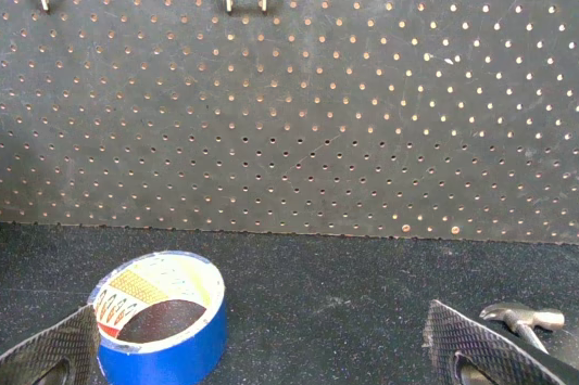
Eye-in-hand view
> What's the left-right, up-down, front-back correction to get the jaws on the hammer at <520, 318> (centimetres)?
19.2 cm right, then 13.1 cm down, then 12.1 cm forward
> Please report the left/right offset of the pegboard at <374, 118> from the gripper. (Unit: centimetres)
9.5 cm right
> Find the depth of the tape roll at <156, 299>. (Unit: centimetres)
29.2 cm
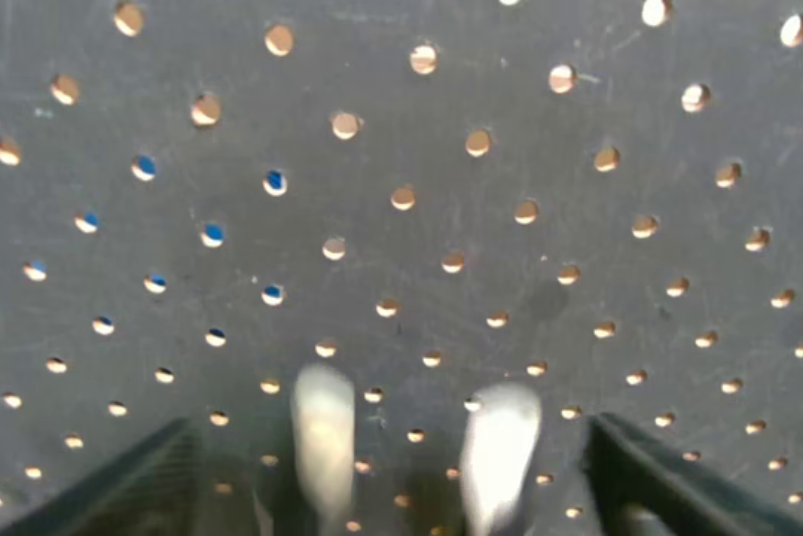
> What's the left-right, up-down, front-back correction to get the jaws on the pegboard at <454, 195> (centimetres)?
1.3 cm right, then 4.5 cm up, then 2.5 cm forward
